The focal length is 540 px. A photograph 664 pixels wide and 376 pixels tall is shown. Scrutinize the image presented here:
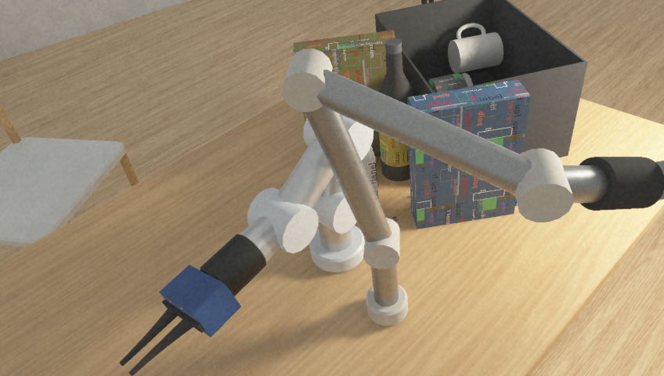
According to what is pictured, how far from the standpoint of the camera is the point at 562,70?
99.8 cm

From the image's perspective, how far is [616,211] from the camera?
3.289 ft

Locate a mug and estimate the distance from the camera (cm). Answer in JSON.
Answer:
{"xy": [474, 50], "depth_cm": 125.7}

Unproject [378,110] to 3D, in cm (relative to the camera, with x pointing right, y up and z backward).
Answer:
(5.0, 8.4, -57.8)

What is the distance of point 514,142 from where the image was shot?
36.13 inches

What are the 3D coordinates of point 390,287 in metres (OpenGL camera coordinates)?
(0.090, -0.153, -0.829)

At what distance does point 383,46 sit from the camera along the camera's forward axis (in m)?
1.041

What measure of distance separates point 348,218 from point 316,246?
106 millimetres

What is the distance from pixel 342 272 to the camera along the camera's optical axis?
0.968 meters

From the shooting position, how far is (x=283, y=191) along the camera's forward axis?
83.8 centimetres

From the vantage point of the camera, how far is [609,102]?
2.316 m

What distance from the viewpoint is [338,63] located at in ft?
3.481

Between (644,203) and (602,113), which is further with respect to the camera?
(602,113)

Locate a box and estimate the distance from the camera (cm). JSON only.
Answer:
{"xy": [451, 186], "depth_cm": 96.6}

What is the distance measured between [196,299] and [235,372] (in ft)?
0.582

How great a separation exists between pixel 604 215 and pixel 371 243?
1.679ft

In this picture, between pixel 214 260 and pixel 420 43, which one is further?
pixel 420 43

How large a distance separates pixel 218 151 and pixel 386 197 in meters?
0.448
